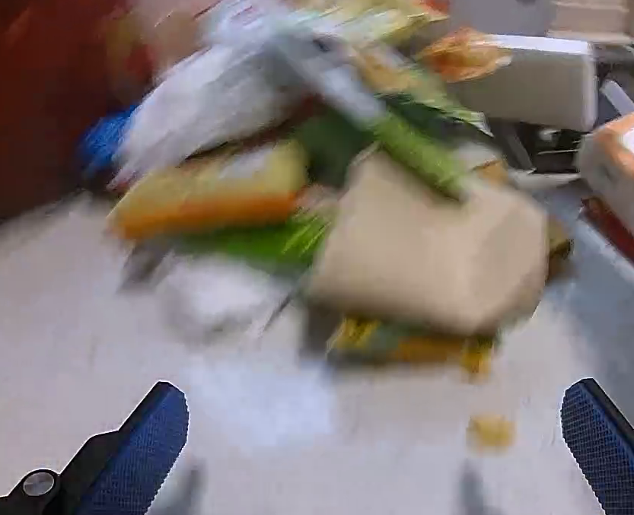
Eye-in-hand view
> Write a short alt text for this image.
Blurred gripper view of a jumbled pile of packages and bags on a pale surface.
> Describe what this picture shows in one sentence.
A blurry view between two dark gripper fingers shows a pale surface with a messy heap of colorful packages, a brown paper-like bag and a small round yellowish-tan item lying in front.
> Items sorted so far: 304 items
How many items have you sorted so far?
304 items
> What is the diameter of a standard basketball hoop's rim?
18 inches (about 46 cm)
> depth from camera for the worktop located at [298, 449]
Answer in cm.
17.2 cm.
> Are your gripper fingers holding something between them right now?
No, the fingers are apart with nothing gripped between them.
